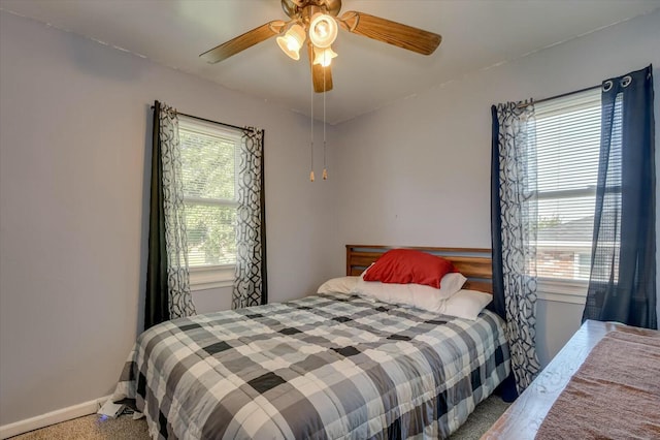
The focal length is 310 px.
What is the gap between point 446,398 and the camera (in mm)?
1636

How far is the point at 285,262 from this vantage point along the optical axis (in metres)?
3.33

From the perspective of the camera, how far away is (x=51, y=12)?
1977 millimetres

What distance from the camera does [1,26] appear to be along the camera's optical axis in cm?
194

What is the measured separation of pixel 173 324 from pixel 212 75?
6.76 feet

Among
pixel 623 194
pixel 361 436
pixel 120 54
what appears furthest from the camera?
pixel 120 54

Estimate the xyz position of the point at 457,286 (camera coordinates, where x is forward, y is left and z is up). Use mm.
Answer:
(2531, -1031, -539)

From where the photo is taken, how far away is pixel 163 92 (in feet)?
8.44

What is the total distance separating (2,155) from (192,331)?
1598 millimetres

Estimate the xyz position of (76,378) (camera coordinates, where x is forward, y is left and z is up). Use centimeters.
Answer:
(215, 174, -109)

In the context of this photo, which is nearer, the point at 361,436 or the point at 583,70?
the point at 361,436

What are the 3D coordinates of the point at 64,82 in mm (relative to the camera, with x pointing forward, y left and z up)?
(2150, 1827, 947)

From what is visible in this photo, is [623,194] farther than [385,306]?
No

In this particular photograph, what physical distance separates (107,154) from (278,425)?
2.25 meters

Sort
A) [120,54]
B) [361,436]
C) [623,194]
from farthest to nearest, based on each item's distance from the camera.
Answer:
[120,54]
[623,194]
[361,436]

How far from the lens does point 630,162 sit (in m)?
1.89

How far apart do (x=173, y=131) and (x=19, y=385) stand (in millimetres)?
1957

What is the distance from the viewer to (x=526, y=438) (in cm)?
80

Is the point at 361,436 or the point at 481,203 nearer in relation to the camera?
the point at 361,436

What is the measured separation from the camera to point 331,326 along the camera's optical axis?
2.04 metres

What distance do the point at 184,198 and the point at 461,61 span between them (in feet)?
8.29

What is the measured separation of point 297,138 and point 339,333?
7.54 ft

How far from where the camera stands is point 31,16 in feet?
6.59
